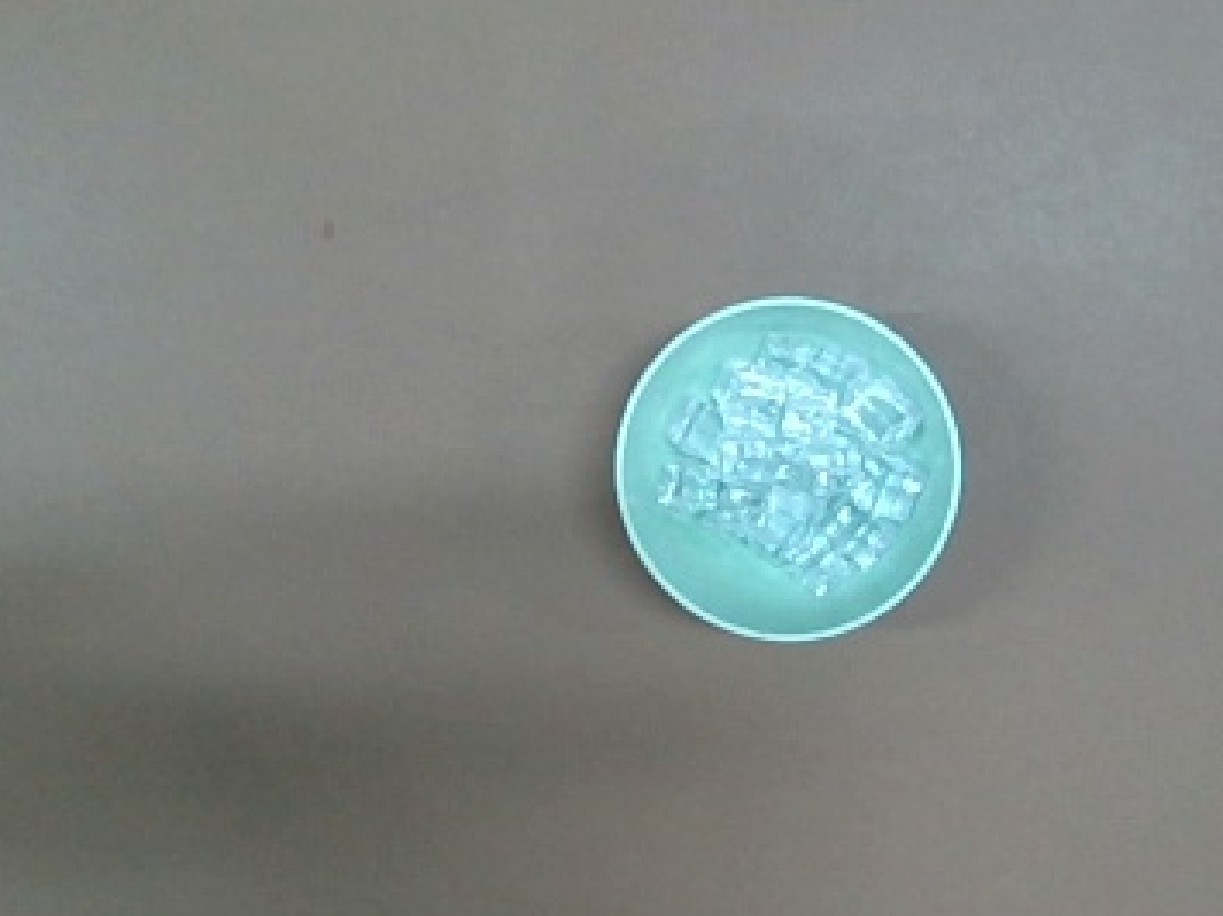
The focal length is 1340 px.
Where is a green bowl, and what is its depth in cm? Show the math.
Position in the image: (704, 566)
Edges: (618, 468), (959, 468)
Size in pixels = 959 − 618 = 341 px
Actual size ≈ 13.6 cm
Distance from the camera = focal length × actual size ÷ size in pixels = 1340 × 13.6 ÷ 341 = 53.4 cm
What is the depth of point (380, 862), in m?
0.60
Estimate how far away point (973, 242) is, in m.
0.56
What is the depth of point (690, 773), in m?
0.59
